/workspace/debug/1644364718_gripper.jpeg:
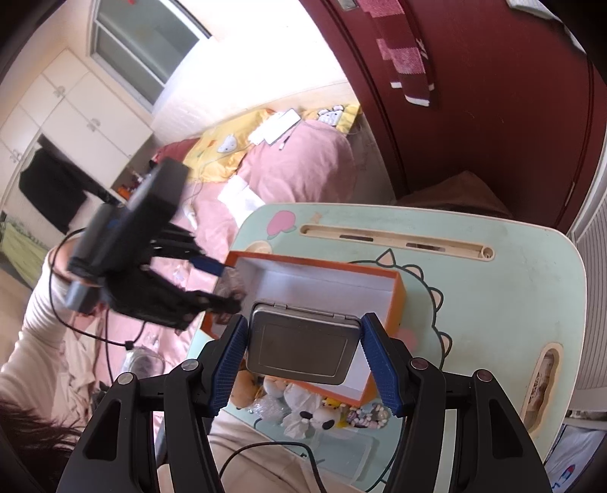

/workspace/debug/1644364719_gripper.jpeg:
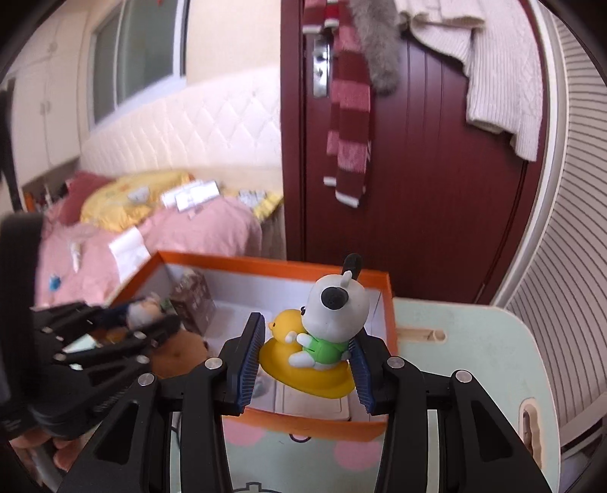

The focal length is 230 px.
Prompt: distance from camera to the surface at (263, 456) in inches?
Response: 4.9 inches

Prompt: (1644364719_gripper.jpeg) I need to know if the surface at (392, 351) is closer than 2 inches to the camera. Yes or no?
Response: no

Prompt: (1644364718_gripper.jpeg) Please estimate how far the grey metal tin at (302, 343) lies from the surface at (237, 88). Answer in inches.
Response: 41.7 inches

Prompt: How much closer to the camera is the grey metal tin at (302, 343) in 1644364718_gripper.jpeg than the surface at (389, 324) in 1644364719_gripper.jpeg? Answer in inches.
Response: 1.9 inches

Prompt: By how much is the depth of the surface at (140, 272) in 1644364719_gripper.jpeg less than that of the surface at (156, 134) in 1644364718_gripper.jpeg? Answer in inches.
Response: 55.3 inches

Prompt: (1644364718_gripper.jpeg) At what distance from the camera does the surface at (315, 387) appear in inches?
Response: 8.0 inches

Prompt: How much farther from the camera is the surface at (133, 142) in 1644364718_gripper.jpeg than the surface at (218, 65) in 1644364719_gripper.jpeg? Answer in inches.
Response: 34.6 inches

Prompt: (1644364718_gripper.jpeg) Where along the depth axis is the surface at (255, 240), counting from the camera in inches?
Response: 16.6 inches

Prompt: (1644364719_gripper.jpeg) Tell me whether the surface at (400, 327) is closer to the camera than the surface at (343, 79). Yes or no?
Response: yes

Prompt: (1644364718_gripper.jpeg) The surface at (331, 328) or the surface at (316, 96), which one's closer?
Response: the surface at (331, 328)

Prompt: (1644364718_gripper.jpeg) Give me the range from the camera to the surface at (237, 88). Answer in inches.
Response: 30.7 inches

